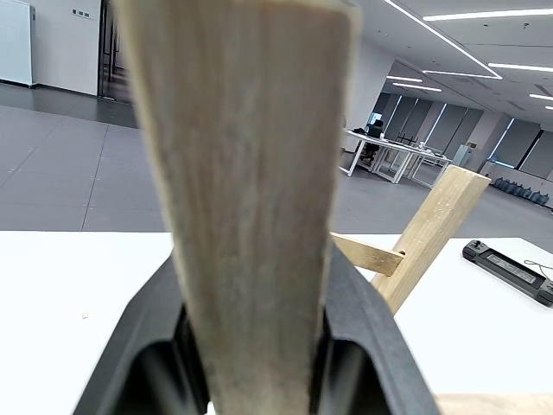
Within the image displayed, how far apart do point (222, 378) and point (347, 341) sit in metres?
0.031

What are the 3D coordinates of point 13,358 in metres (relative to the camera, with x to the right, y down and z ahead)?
(-0.216, 0.122, 0.216)

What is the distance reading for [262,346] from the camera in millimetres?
60

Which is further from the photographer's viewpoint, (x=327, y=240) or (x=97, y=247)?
(x=97, y=247)

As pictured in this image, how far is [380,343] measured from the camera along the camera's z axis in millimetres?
55

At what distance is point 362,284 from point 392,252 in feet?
0.611

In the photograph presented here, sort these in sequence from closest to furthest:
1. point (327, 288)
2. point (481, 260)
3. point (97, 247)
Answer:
point (327, 288), point (97, 247), point (481, 260)

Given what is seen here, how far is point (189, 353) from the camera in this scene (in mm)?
61

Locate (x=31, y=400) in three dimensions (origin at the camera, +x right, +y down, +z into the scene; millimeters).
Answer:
(-184, 144, 196)

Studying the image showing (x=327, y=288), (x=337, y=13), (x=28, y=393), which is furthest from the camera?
(x=28, y=393)

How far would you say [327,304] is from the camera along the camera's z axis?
6.3 cm

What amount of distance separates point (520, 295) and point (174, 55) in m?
0.802

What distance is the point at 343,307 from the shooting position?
0.203ft

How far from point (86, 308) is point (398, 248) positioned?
1.033 ft

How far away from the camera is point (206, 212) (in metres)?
0.052

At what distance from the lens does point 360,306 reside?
2.45 inches

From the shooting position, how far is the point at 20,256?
30.5 centimetres

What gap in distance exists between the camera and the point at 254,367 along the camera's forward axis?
0.062 m

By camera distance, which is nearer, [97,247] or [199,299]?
[199,299]

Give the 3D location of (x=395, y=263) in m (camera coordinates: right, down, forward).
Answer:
(0.111, 0.043, 0.232)

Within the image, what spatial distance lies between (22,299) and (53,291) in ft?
0.083

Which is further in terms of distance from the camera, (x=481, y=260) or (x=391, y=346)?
(x=481, y=260)

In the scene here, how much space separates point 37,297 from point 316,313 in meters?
0.331
